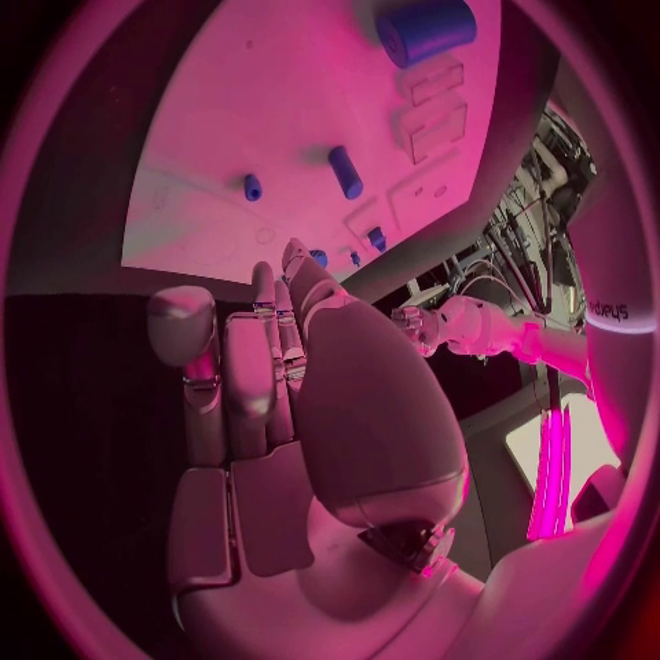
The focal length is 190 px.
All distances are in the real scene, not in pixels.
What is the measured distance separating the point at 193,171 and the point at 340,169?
0.108 meters

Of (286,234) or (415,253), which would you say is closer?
(286,234)

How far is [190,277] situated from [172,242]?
5.7 centimetres

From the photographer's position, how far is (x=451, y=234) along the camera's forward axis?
1.354 ft

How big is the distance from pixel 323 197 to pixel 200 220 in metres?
0.126

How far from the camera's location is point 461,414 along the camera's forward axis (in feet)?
7.944

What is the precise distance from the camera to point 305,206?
0.180m

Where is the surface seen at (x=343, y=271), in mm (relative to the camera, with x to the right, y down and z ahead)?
(36, -94, 365)

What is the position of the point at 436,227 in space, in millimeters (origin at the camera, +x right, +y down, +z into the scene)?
(251, -185, 347)

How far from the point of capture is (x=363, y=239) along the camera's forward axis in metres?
0.277

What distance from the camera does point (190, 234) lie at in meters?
0.141

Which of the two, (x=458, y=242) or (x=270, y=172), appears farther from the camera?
(x=458, y=242)

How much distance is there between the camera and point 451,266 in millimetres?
1273

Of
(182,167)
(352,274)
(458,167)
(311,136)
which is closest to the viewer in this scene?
(182,167)

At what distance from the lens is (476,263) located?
112.2cm

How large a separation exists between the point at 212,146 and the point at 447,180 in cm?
29.1

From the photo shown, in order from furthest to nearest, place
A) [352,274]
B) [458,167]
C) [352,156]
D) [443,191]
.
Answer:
[352,274]
[443,191]
[458,167]
[352,156]

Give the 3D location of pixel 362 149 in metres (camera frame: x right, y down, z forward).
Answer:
(0.035, -0.135, 0.139)

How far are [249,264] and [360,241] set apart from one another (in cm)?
17.7

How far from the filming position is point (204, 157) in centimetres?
8.6

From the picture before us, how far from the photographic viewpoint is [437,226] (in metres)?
0.344

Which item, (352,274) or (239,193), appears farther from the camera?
(352,274)

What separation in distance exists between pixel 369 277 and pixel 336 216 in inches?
10.94
